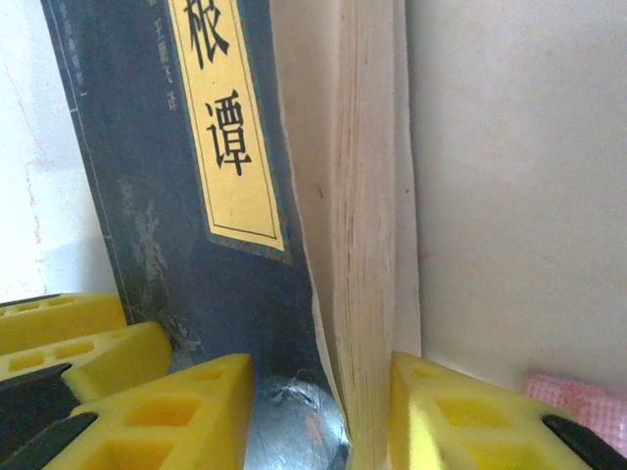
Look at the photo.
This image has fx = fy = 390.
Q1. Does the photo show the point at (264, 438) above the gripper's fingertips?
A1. no

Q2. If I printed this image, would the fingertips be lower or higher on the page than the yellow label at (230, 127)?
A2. lower

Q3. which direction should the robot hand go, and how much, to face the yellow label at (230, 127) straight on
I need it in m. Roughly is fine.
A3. left 0.02, up 0.06

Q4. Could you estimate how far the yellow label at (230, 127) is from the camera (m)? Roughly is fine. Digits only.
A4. 0.08

